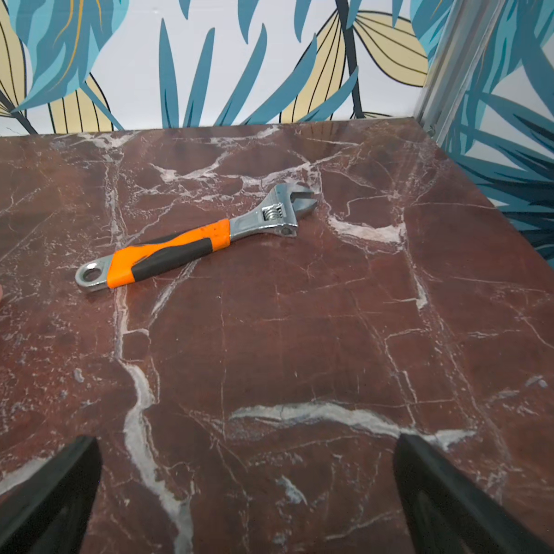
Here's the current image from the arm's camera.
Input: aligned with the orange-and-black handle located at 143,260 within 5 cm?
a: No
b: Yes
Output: a
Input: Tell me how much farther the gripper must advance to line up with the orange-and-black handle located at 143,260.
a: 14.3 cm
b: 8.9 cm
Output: a
